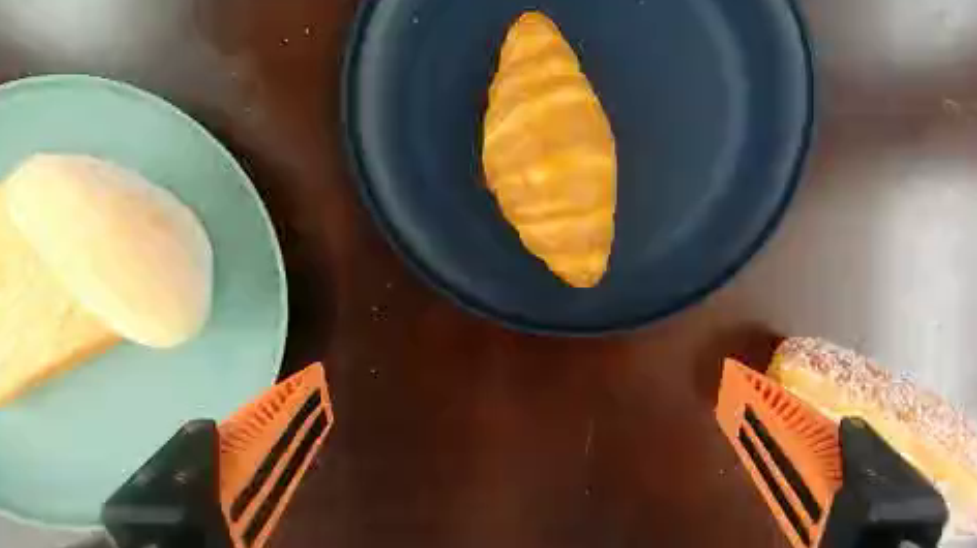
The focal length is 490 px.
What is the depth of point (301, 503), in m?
0.298
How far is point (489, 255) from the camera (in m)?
0.285
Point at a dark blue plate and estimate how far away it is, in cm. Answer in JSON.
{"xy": [675, 7], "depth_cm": 27.9}
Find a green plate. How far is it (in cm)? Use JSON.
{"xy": [44, 455], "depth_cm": 29.1}
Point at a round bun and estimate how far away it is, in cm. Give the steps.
Pixel: (114, 234)
Edge pixels: (68, 289), (166, 191)
Apparent size = √((166 − 68)² + (289 − 191)²) = 139 px
Real size ≈ 6.5 cm
Distance from the camera = focal length × real size / apparent size = 490 × 6.5 / 139 = 22.9 cm
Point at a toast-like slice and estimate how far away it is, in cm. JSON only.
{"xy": [13, 327], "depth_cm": 27.2}
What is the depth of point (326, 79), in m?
0.287
